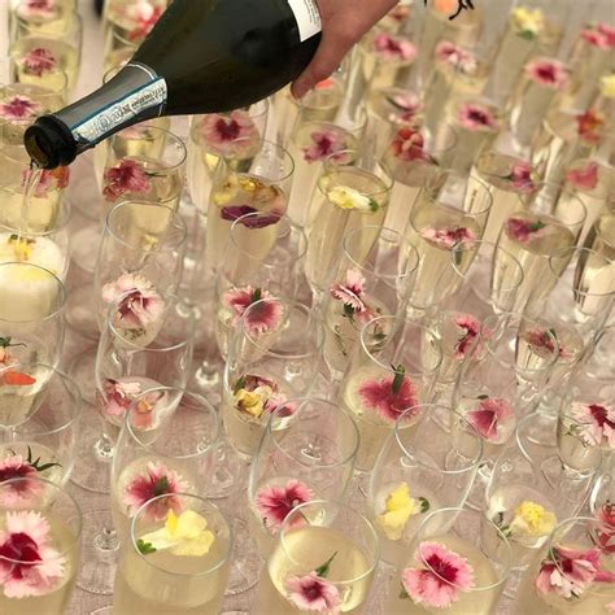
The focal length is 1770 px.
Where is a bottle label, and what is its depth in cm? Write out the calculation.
Position in the image: (121, 112)
Edges: (74, 138), (165, 84)
Apparent size = sqrt((165 - 74)**2 + (138 - 84)**2) = 106 px
Physical size ~ 5.7 cm
Distance = focal length * physical size / apparent size = 1770 * 5.7 / 106 = 95.2 cm
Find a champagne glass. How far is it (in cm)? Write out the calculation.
Position in the image: (267, 366)
Edges: (234, 448), (296, 302)
Apparent size = sqrt((296 - 234)**2 + (448 - 302)**2) = 159 px
Physical size ~ 8.5 cm
Distance = focal length * physical size / apparent size = 1770 * 8.5 / 159 = 94.6 cm
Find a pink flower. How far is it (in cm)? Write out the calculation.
Position in the image: (437, 576)
Edges: (404, 588), (470, 566)
Apparent size = sqrt((470 - 404)**2 + (588 - 566)**2) = 70 px
Physical size ~ 3.3 cm
Distance = focal length * physical size / apparent size = 1770 * 3.3 / 70 = 83.4 cm
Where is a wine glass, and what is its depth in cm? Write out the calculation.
Position in the image: (299, 463)
Edges: (258, 553), (335, 405)
Apparent size = sqrt((335 - 258)**2 + (553 - 405)**2) = 167 px
Physical size ~ 8.4 cm
Distance = focal length * physical size / apparent size = 1770 * 8.4 / 167 = 89.0 cm
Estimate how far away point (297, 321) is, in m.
0.979
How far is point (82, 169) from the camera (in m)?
1.249
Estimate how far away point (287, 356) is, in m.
0.957
